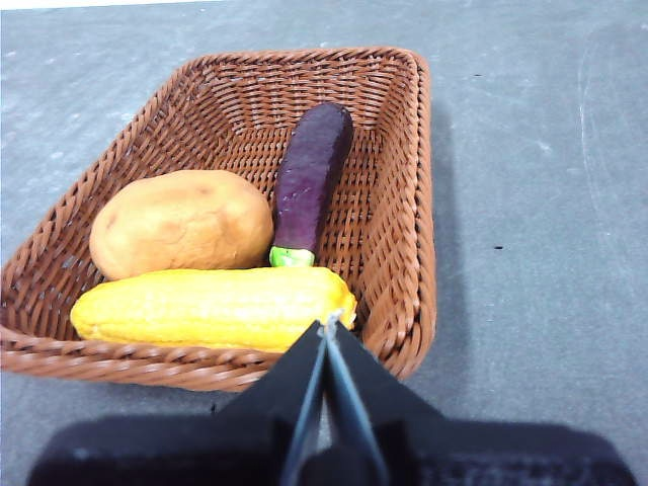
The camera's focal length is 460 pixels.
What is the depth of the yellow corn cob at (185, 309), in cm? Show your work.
Physical span ~ 13.1 cm
Endpoints: (72, 309), (353, 309)
Apparent span = 353 - 72 = 281 px
Distance = focal length * physical span / apparent span = 460 * 13.1 / 281 = 21.4 cm
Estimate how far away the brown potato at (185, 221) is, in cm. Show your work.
Physical span ~ 8.8 cm
Endpoints: (92, 229), (271, 214)
Apparent span = sqrt((271 - 92)**2 + (229 - 214)**2) = 180 px
Distance = focal length * physical span / apparent span = 460 * 8.8 / 180 = 22.5 cm
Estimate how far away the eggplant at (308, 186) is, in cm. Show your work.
Physical span ~ 3.5 cm
Endpoints: (277, 176), (332, 194)
Apparent span = sqrt((332 - 277)**2 + (194 - 176)**2) = 58 px
Distance = focal length * physical span / apparent span = 460 * 3.5 / 58 = 27.8 cm
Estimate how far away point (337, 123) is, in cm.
31.3
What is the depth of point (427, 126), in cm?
26.5
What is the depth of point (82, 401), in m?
0.229
